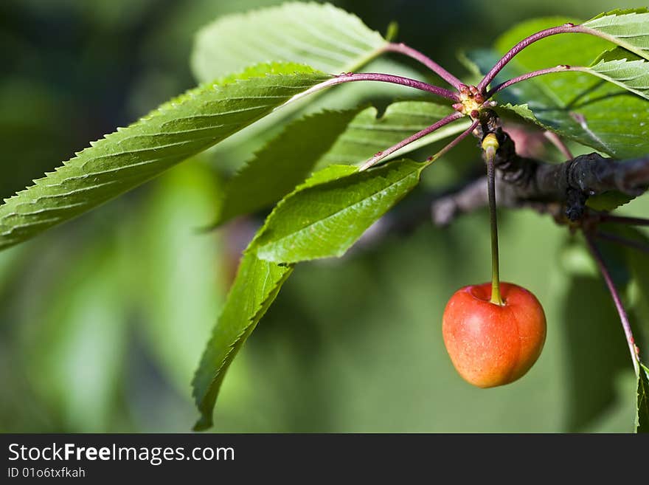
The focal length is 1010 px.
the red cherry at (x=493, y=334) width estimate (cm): 2.0
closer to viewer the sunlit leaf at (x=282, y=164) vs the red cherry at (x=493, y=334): red cherry
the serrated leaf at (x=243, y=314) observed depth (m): 0.204
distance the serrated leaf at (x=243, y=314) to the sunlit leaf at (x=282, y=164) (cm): 4.6
